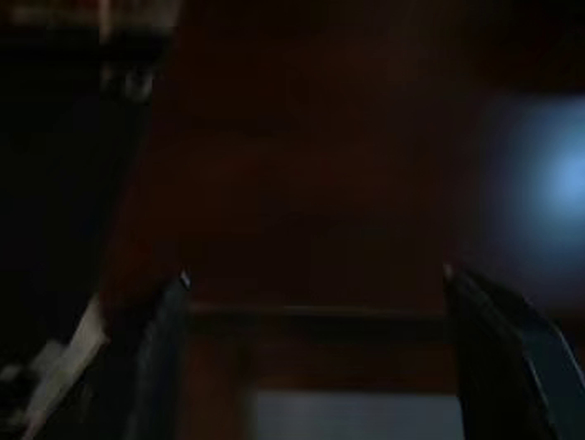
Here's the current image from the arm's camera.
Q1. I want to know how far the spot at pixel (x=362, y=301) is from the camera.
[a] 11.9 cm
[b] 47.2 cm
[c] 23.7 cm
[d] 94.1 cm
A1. [c]

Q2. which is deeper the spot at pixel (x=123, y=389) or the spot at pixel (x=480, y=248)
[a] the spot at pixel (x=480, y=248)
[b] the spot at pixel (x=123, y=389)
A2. [a]

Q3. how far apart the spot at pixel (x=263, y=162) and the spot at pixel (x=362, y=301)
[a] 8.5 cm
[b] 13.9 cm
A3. [a]

